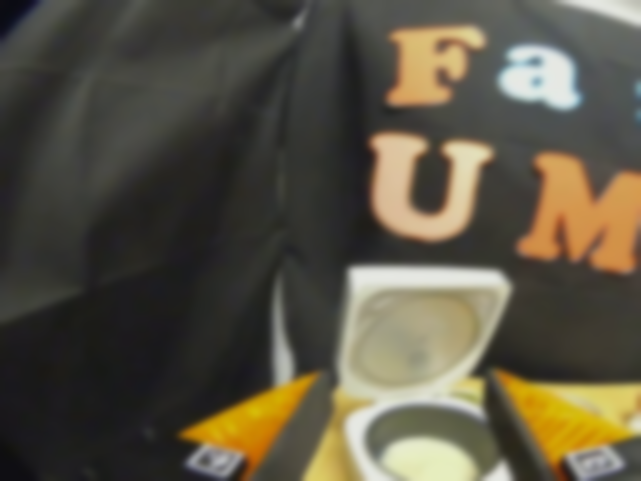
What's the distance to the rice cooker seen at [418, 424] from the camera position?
About 441 mm.
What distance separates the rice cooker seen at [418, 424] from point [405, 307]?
About 287 mm.
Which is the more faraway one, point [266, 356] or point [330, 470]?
Point [266, 356].
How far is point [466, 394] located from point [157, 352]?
About 683 mm.
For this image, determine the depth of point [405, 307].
About 345 mm.
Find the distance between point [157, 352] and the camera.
About 580 mm.
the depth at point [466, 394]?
About 592 mm.
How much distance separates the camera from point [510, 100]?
About 634 mm.
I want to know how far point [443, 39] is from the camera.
About 683 mm.
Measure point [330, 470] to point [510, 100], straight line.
About 1009 mm.
